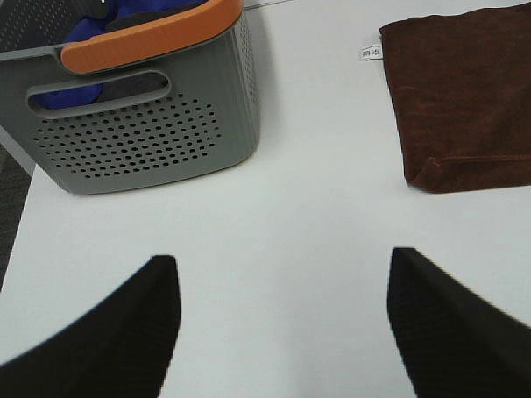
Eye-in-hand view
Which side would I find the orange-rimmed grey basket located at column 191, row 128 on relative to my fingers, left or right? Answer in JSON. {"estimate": "left"}
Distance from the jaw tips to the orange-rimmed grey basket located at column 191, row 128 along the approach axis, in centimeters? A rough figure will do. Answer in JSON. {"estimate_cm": 31}
